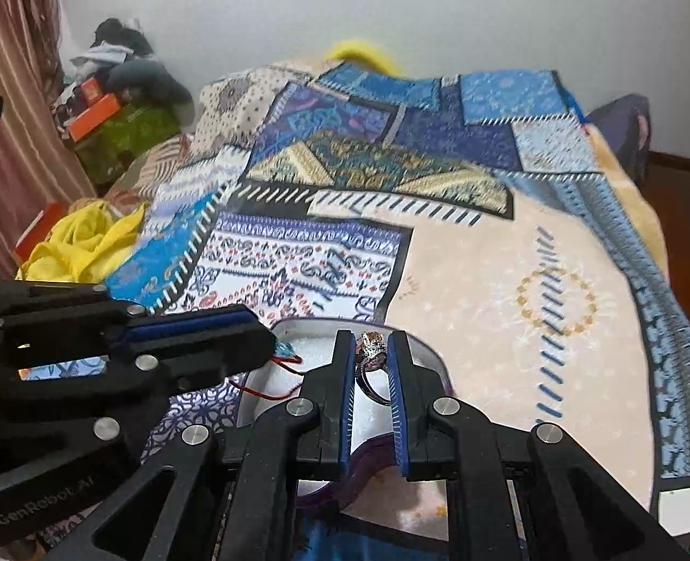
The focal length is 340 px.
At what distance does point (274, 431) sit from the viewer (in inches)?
2.82

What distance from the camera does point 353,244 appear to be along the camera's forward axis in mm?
238

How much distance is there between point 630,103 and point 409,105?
96.0cm

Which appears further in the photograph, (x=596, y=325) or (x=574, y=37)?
(x=574, y=37)

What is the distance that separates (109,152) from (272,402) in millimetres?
1679

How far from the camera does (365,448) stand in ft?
0.395

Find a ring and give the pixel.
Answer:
[371, 354]

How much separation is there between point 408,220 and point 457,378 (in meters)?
0.122

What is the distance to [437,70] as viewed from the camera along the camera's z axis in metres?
1.093

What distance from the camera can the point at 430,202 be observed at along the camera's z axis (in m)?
0.244

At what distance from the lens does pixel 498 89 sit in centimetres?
49.6

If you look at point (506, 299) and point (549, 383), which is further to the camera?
point (506, 299)

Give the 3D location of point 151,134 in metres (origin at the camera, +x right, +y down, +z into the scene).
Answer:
(-0.986, -0.706, 1.365)

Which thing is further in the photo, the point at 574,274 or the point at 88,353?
the point at 574,274

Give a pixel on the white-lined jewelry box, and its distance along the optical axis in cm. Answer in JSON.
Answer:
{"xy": [425, 351], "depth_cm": 14.9}

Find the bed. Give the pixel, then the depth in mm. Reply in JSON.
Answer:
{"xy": [512, 258], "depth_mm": 207}

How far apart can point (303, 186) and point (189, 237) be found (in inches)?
4.46

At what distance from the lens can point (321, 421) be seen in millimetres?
79

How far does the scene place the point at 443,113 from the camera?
0.543m

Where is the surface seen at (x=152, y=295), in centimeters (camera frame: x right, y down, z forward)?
(-16.5, 1.5, 25.4)
